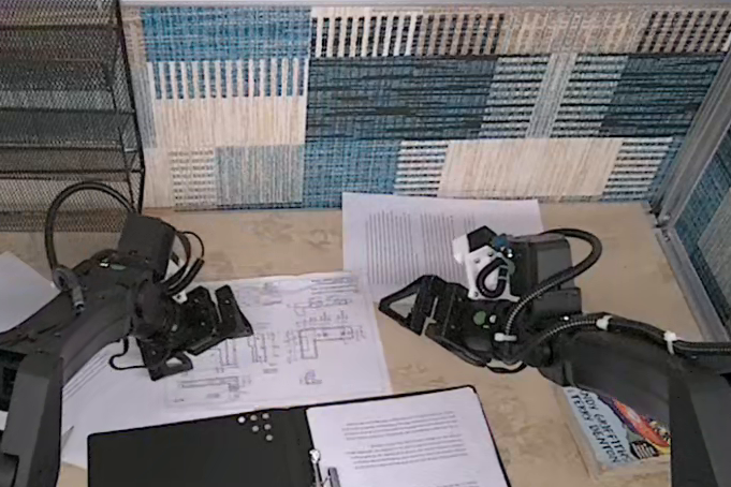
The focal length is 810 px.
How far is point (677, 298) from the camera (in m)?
1.132
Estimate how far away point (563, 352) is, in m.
0.748
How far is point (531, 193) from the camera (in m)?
1.266
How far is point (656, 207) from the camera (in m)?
1.256
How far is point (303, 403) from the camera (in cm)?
102.8
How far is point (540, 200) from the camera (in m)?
1.260
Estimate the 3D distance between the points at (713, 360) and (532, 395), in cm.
43.8
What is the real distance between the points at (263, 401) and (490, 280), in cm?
31.8
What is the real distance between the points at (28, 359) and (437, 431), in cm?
56.4
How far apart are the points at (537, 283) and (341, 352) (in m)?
0.323
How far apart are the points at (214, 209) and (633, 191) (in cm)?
65.1
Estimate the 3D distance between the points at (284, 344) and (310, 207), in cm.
27.8
